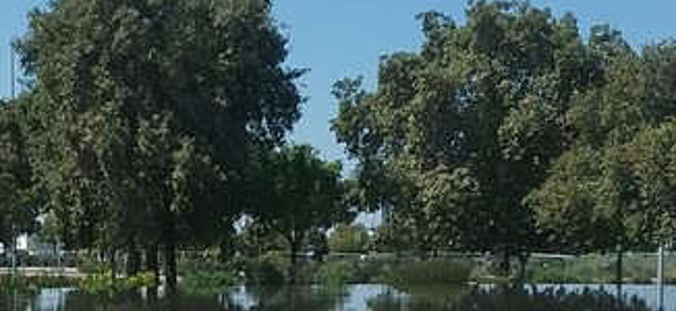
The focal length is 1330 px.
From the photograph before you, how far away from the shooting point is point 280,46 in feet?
96.6

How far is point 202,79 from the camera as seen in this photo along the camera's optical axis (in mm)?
27729

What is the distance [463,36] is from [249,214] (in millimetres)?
7349

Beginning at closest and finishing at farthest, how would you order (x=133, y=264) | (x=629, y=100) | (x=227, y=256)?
(x=629, y=100), (x=133, y=264), (x=227, y=256)

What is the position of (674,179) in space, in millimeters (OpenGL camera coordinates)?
(5654, -405, -23403)

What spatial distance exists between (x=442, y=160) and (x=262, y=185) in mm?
4857

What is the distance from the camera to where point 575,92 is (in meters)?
30.3

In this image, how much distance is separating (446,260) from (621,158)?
20.5 ft

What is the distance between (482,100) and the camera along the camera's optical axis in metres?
31.3

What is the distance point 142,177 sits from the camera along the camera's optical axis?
1063 inches

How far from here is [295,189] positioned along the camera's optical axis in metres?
38.2

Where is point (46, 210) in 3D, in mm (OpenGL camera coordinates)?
(-6875, -1301, -31004)

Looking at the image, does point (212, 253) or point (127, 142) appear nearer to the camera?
point (127, 142)

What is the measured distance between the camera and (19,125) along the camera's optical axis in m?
34.2

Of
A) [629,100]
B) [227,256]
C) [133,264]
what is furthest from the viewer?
[227,256]

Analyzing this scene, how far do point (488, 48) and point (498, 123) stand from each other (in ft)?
6.82

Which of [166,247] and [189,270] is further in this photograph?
[189,270]

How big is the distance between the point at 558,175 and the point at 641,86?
245 cm

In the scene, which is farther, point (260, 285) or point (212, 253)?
point (212, 253)

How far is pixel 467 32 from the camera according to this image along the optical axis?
32.6m

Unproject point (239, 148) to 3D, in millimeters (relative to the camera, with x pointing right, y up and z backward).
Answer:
(-2078, 154, -28095)

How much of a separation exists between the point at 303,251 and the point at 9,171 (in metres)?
35.2

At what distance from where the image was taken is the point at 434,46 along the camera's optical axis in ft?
114
